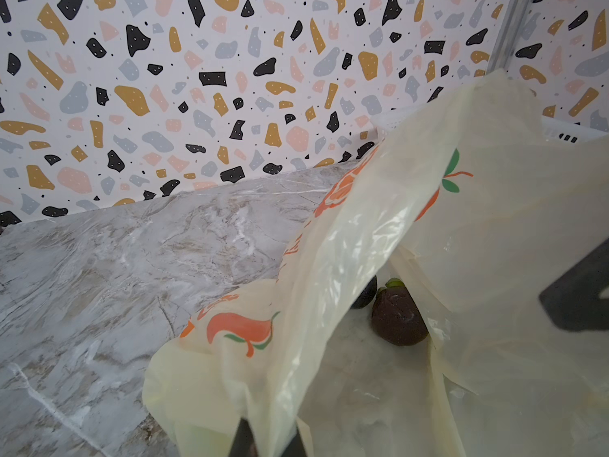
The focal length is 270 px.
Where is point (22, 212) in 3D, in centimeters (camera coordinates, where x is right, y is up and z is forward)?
(-60.2, 3.4, 51.3)

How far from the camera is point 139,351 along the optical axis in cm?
29.9

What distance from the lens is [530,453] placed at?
0.791 ft

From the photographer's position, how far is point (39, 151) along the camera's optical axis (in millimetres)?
478

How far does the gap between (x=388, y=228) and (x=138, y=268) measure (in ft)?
1.420

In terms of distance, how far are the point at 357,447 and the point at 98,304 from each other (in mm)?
366

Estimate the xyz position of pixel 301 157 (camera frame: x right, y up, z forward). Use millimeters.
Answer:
(-12, 164, 698)

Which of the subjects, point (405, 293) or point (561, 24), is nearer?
point (405, 293)

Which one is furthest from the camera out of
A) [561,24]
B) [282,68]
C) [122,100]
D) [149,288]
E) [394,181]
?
[561,24]

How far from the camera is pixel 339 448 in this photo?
23.7 cm

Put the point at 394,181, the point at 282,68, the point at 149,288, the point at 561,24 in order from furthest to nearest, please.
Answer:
the point at 561,24 > the point at 282,68 > the point at 149,288 > the point at 394,181

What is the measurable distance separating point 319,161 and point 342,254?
0.656m

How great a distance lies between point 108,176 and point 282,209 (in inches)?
15.12

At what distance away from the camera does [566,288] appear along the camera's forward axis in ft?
0.352

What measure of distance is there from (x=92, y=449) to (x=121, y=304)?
170 millimetres

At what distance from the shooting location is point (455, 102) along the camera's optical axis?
0.123 meters

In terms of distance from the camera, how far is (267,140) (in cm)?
64.6

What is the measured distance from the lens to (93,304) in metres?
0.348

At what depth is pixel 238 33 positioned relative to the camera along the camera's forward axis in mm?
522

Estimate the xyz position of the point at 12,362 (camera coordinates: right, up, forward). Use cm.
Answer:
(-35.6, -15.2, 28.0)

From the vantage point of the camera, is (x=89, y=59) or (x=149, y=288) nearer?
(x=149, y=288)

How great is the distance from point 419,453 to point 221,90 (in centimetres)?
61.1
